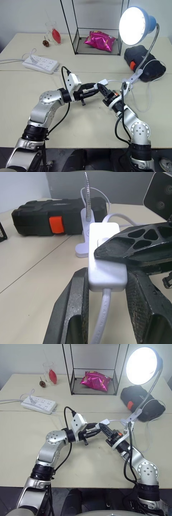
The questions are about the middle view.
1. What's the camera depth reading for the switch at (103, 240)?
9.4 cm
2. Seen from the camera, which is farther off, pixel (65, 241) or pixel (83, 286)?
pixel (65, 241)
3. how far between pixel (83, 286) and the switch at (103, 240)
3.7 cm
